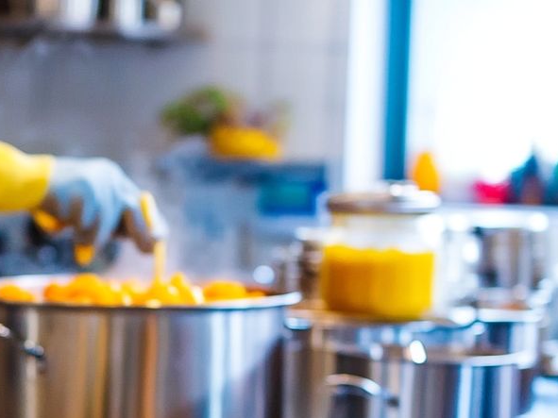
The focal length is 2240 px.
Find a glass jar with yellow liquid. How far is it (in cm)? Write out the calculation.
Position in the image: (382, 253)
Edges: (364, 315), (401, 183)
Size in the image = √((401 - 364)² + (315 - 183)²) = 137 px
Physical size ≈ 11.7 cm
Depth = focal length · physical size / size in the image = 2240 · 11.7 / 137 = 191.3 cm
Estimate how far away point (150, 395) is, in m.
1.452
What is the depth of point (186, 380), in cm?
145.4
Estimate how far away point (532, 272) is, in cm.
256.9
